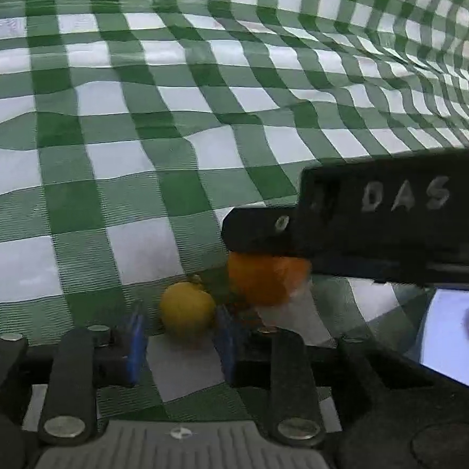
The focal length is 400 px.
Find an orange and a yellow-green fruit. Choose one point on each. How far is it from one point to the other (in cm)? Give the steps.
Orange: at (267, 281), depth ≈ 15.5 cm
Yellow-green fruit: at (187, 308), depth ≈ 15.5 cm
Offset across the image ≈ 3.4 cm
Depth offset = 15.5 - 15.5 = 0.0 cm
Total distance = √(offset across the image² + depth offset²) = √(3.4² + 0.0²) = 3.4 cm
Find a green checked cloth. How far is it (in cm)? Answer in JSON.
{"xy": [56, 64], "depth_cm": 26.6}
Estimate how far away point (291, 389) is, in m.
0.07
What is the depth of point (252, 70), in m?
0.32
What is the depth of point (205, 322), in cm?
15.7
